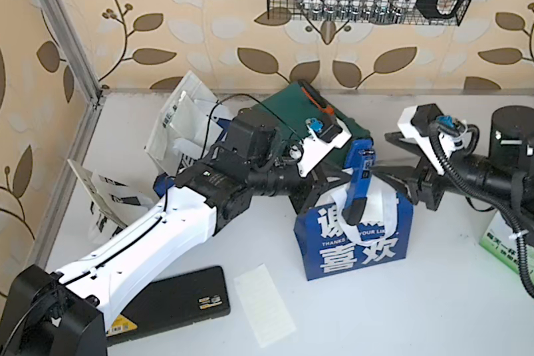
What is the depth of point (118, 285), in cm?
46.4
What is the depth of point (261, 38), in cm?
113.4
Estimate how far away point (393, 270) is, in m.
0.924
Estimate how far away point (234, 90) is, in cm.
123.6
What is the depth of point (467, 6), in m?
0.868
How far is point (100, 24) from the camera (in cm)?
111.7
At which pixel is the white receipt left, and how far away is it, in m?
(270, 319), 0.881 m
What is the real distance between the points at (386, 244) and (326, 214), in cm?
13.7
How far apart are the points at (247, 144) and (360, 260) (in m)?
0.389
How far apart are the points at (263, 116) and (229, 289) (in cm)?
40.9
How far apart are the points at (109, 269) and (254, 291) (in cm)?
47.5
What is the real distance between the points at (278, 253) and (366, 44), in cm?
53.0
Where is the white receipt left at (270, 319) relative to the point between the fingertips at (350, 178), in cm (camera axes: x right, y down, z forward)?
-13.0, 26.1, 10.9
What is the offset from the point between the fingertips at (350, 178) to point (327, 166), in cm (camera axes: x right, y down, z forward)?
-3.8, -2.1, -3.7
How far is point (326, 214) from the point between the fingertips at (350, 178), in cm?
9.4
